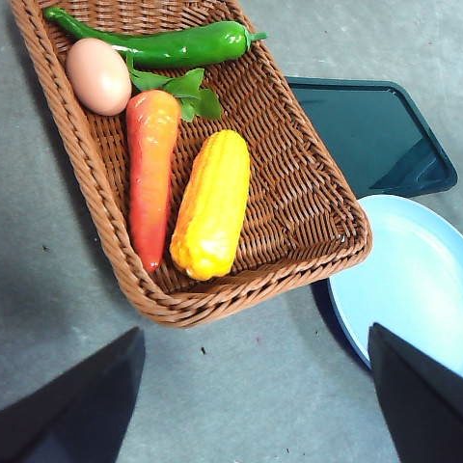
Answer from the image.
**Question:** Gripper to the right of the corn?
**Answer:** yes

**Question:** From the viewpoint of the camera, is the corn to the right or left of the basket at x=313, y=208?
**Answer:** left

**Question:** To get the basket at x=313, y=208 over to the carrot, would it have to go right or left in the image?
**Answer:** left

